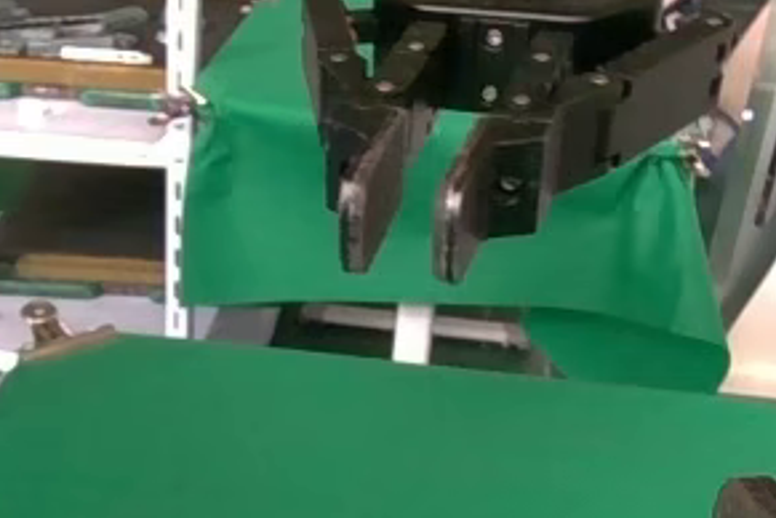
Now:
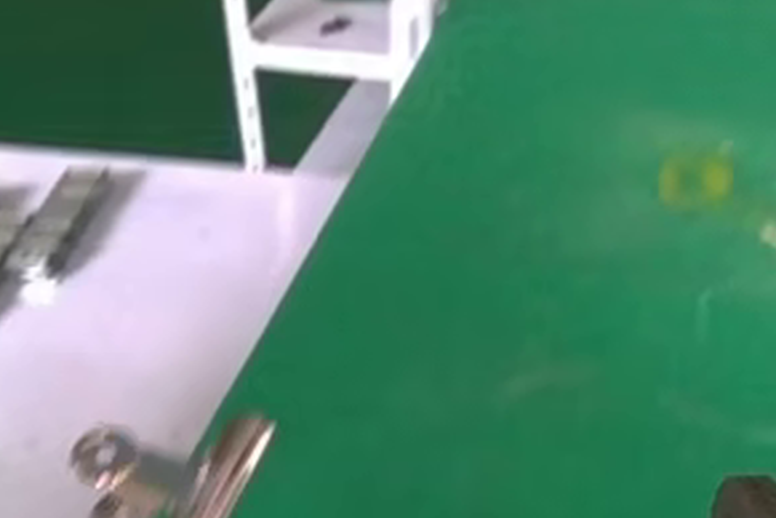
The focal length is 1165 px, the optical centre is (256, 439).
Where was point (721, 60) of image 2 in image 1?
[216, 479]
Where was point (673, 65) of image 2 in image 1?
[174, 483]
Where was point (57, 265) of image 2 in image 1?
out of view
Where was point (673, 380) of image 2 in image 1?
out of view
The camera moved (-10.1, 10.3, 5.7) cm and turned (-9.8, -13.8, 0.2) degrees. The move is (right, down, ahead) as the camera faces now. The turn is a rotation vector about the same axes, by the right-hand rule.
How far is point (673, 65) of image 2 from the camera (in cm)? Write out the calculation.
Match in image 1: (174, 483)
Lens distortion: small
Without the rotation = (174, 483) rotated by (9.8, 13.8, -0.2) degrees = (458, 281)
Shift in y = 281 - 65 = 216 px
Pixels from centre = 281 - 439 = -158 px
Depth = (focal length × move down - pixels from centre × move ahead) / shift = (1165 × 10.3 - (-158) × 5.7) / 216 = (11999.5 - (-900.6)) / 216 = 12900.1 / 216 = 59.7 cm
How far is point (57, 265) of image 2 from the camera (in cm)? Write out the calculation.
Match in image 1: out of view, so can't triangulate
Depth ≈ 67.9 cm
